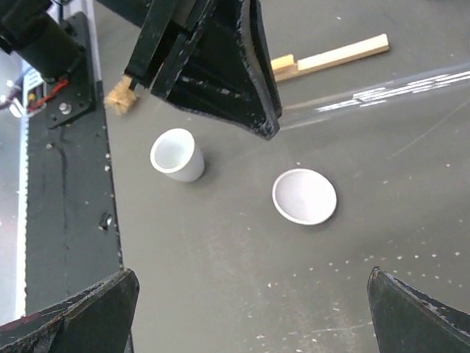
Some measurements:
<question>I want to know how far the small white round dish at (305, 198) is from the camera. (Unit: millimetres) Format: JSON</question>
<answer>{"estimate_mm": 326}</answer>
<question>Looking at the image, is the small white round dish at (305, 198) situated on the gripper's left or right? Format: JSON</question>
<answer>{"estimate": "right"}</answer>
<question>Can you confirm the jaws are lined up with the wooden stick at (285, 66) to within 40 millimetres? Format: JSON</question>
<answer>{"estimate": false}</answer>
